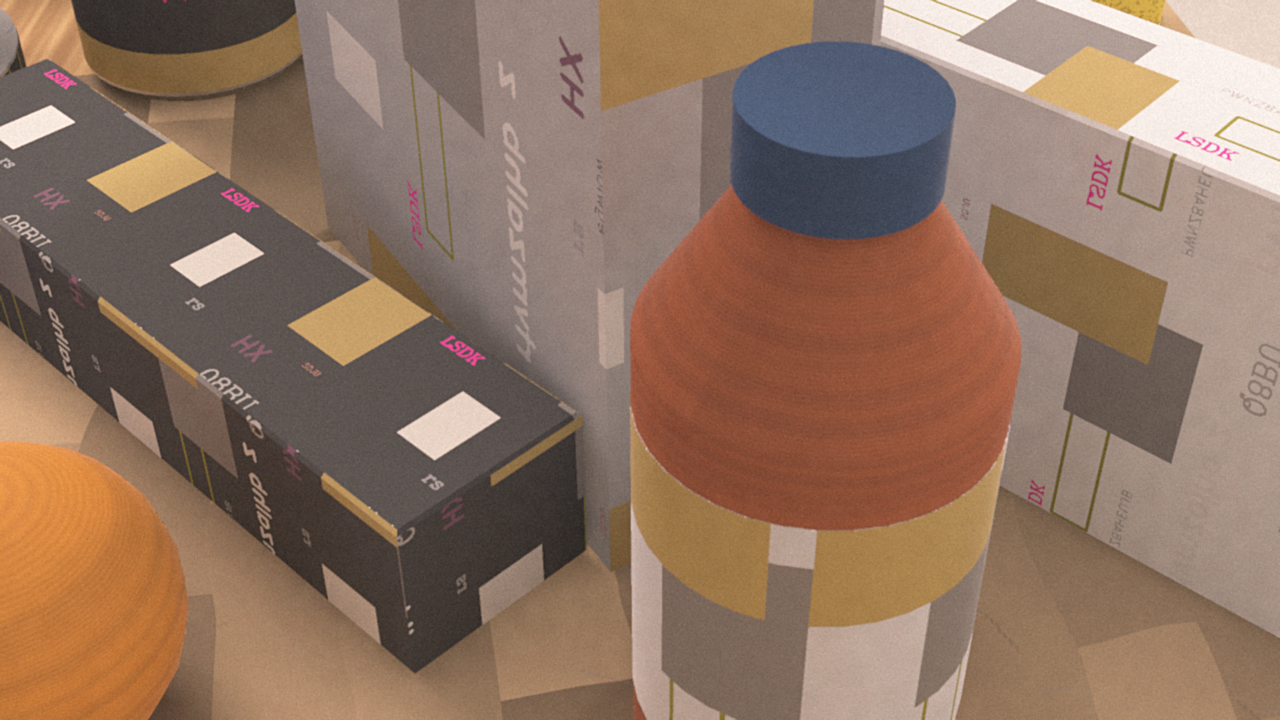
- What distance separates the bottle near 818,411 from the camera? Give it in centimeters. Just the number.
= 23.3
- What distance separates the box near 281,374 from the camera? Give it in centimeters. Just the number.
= 33.2
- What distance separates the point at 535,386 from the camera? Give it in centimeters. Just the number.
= 32.9
